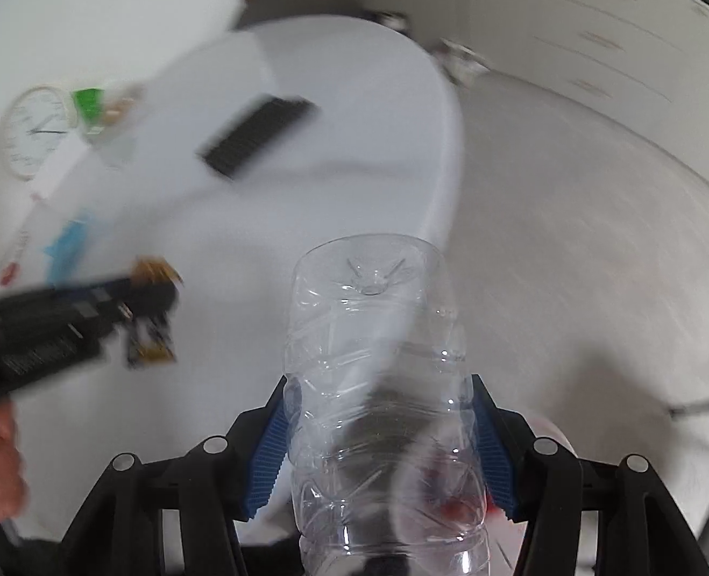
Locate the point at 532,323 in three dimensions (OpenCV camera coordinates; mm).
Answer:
(544, 107, 913)

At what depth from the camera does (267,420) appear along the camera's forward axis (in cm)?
9.0

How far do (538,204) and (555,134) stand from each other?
1.683 ft

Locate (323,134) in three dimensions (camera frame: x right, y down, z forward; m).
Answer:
(-0.036, -0.170, 0.340)

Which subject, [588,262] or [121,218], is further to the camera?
[588,262]

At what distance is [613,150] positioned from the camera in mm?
1138

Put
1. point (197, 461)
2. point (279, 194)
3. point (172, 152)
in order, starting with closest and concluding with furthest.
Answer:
point (197, 461), point (279, 194), point (172, 152)

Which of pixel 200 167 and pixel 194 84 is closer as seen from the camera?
pixel 200 167

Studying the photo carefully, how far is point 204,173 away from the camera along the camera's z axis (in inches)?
14.31

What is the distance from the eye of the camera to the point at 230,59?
22.77 inches

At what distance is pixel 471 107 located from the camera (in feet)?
4.673

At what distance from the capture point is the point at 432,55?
1.663 meters

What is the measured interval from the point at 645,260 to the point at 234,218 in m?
1.341

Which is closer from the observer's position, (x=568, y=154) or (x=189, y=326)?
(x=189, y=326)

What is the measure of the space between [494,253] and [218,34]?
119.9cm

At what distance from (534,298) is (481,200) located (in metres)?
0.433

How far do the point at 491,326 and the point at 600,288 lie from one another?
1.418 feet

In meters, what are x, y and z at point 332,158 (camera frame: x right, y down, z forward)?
(-0.024, -0.130, 0.316)

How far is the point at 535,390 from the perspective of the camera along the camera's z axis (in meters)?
0.822

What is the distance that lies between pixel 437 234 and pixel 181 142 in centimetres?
42.1

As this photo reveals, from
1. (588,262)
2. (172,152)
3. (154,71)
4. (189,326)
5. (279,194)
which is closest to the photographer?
(189,326)

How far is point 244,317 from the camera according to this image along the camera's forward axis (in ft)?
0.837

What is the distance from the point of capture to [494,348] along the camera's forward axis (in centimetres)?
90.9
